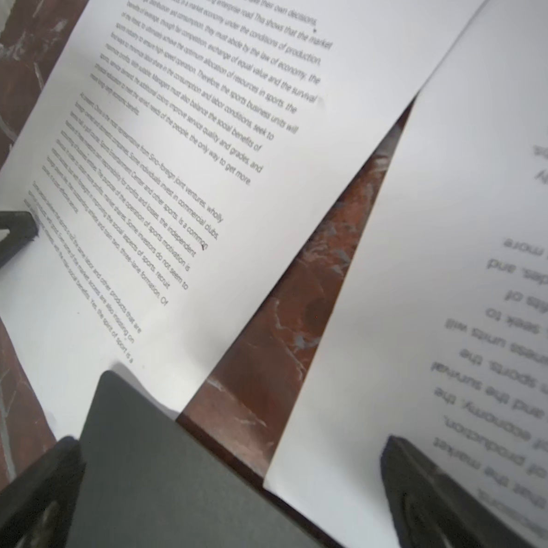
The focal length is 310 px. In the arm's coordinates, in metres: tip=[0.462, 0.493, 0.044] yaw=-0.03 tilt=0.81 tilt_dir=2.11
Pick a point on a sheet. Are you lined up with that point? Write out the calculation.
Sheet: pixel (503, 342)
Where the gripper would land if lowered vertically: (259, 429)
Gap right in the image ≈ 0.074 m
Gap up in the image ≈ 0.030 m
Image right, in the arm's axes = (cos(yaw), sin(yaw)) = (cos(-0.03), sin(-0.03)) = (1.000, -0.030)
Image up, in the arm's axes = (-sin(yaw), cos(yaw)) = (0.030, 1.000)
Move = gap right × image right + gap up × image up = 0.074 × (1.000, -0.030) + 0.030 × (0.030, 1.000) = (0.075, 0.028) m
New position = tip + move = (0.462, 0.493) + (0.075, 0.028) = (0.537, 0.521) m
Length of the move = √(0.075² + 0.028²) = 0.080 m
Lined up (within 0.02 m)? 0.080 ≥ 0.02, so no
